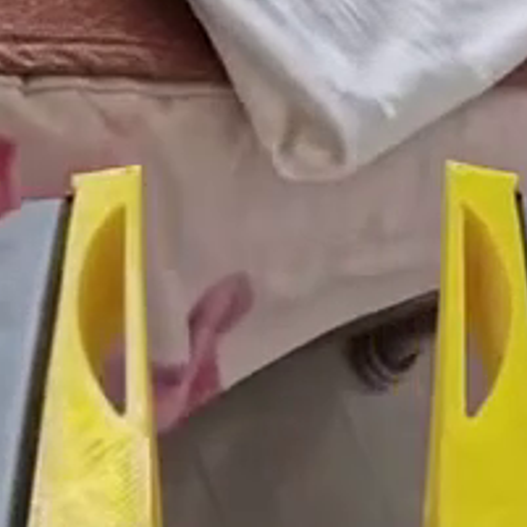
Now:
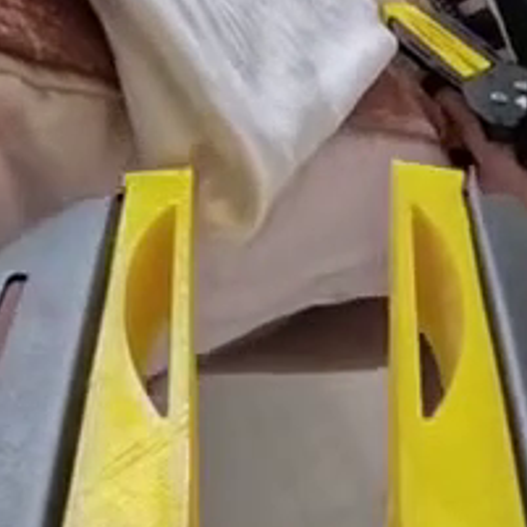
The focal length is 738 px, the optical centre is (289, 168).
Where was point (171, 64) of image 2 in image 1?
[265, 63]
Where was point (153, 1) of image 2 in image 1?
[243, 15]
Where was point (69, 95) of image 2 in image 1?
[191, 99]
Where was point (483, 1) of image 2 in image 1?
out of view
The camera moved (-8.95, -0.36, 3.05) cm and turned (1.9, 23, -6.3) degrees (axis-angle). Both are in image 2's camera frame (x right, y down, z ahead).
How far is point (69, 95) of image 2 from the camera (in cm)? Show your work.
Match in image 1: (191, 99)
Lens distortion: too large to triangulate
Depth ≈ 25.8 cm
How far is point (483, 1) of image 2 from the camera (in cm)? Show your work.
Match in image 1: out of view, so can't triangulate
Depth ≈ 166.5 cm
